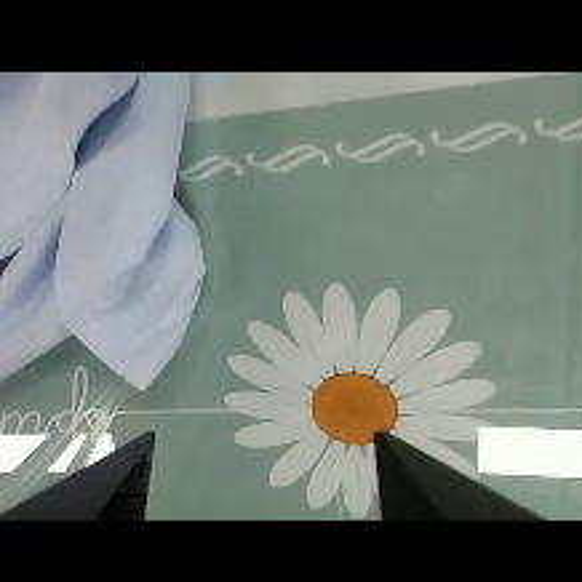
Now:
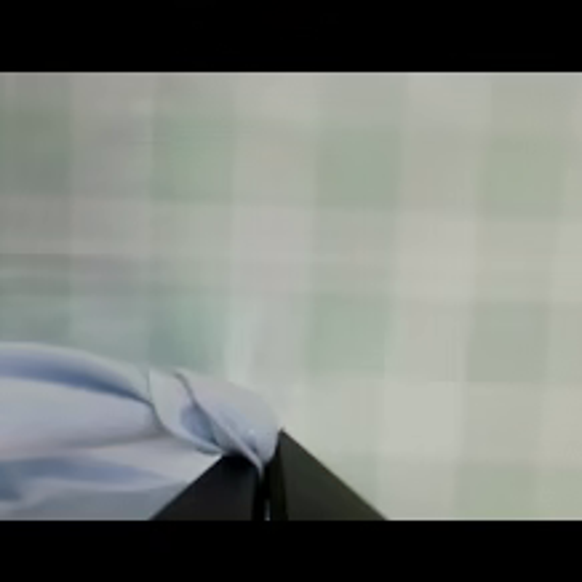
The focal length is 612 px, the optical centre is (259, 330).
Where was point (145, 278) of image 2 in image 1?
out of view
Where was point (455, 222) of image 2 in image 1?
out of view
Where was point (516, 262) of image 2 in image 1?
out of view
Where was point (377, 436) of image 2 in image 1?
out of view
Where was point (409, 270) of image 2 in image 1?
out of view
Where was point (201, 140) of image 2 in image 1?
out of view
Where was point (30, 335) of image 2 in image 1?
out of view
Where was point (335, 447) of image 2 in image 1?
out of view
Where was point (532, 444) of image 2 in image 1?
out of view
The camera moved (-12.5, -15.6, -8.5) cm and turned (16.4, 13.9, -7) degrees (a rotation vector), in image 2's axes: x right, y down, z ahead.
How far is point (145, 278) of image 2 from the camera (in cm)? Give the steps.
Same point in image 1: out of view, so can't triangulate
Depth ≈ 30.5 cm
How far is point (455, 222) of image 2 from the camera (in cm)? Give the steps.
Same point in image 1: out of view, so can't triangulate
Depth ≈ 30.0 cm
